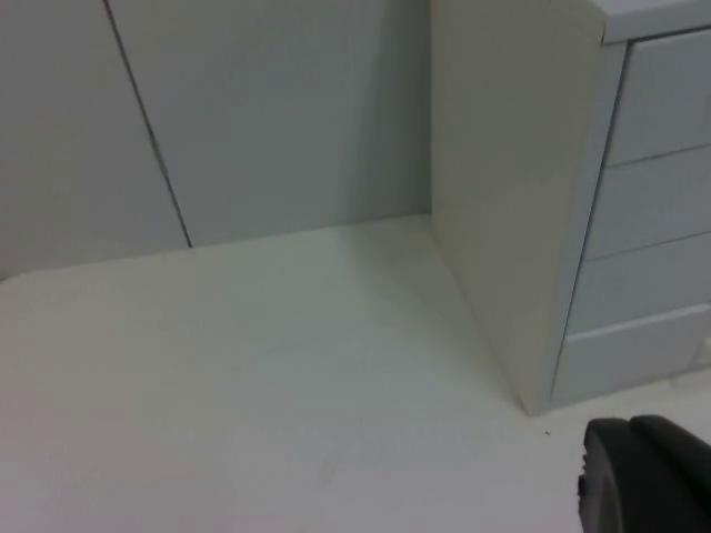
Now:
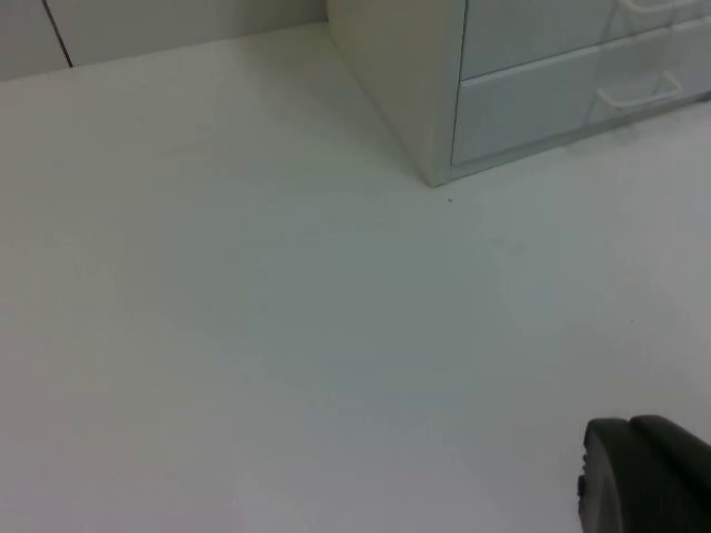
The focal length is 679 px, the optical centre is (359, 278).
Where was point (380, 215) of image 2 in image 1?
[474, 446]
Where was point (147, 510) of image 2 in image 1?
out of view
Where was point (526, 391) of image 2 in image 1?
out of view
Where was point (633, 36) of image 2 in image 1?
out of view
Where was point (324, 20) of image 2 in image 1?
[428, 213]
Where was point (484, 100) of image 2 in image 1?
[588, 349]
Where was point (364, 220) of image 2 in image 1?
[458, 449]
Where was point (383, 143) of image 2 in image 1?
[480, 358]
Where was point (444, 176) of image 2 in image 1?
[542, 407]
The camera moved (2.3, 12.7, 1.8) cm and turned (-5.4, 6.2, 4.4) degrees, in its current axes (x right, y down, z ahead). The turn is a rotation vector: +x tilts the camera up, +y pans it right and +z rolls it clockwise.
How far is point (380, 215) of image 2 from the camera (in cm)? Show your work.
In image 1: (474, 446)
Lens distortion: small
Corrected for the turn = (474, 446) rotated by (5.4, -6.2, -4.4) degrees = (408, 372)
Parallax in y = 372 − 215 = 157 px
Pixels from centre = 372 − 278 = 94 px
Depth = (focal length × move down − pixels from centre × move ahead) / parallax = (679 × 12.7 − 94 × 1.8) / 157 = (8623.3 − 169.2) / 157 = 8454.1 / 157 = 53.8 cm
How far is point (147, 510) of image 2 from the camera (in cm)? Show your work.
In image 1: out of view, so can't triangulate
Depth ≈ 39.7 cm
